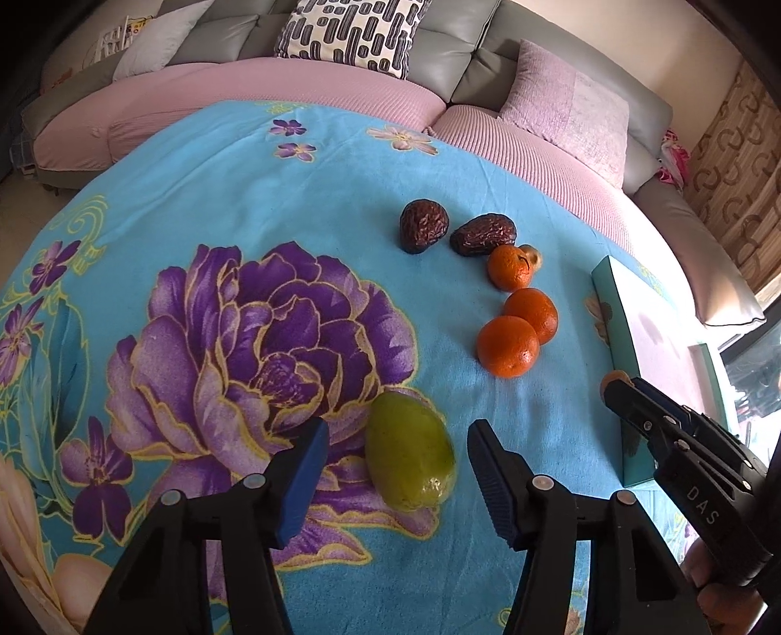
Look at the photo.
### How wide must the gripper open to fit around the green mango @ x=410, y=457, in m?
0.035 meters.

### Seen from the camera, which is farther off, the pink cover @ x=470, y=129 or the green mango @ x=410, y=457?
The pink cover.

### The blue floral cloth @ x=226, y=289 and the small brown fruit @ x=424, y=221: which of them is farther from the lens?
The small brown fruit.

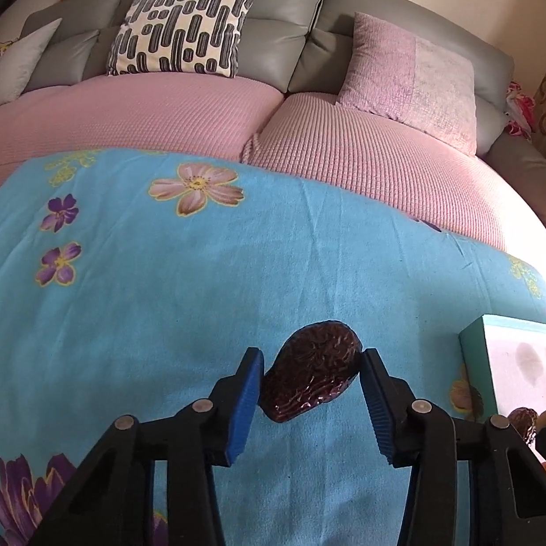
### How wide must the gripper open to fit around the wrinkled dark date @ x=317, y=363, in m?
0.035 meters.

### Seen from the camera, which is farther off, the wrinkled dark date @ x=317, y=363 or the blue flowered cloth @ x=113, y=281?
The blue flowered cloth.

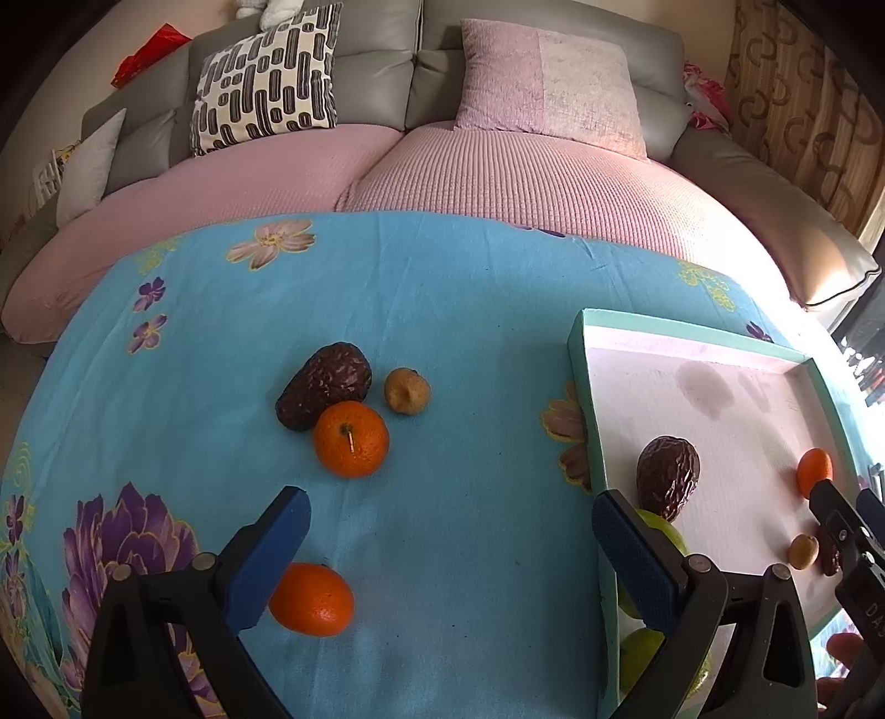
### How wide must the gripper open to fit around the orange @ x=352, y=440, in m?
0.035 meters.

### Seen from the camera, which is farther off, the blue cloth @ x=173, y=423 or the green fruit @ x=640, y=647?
The blue cloth.

